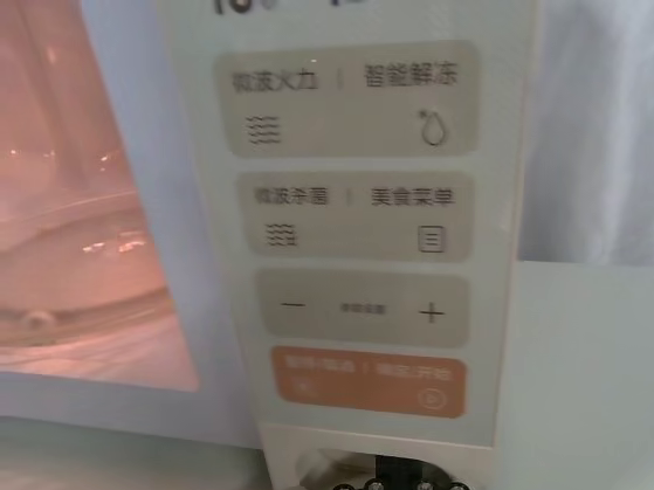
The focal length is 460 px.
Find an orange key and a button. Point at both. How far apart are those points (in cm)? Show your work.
Orange key: at (369, 381), depth: about 13.7 cm
Button: at (307, 466), depth: about 16.4 cm
Difference across the image: about 4.2 cm
Depth difference = 16.4 - 13.7 = 2.7 cm
Straight-line distance = sqrt(difference across the image^2 + depth difference^2) = sqrt(4.2^2 + 2.7^2) = 5.0 cm
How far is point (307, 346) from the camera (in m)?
0.135
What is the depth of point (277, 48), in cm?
9.6
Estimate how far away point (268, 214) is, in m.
0.116
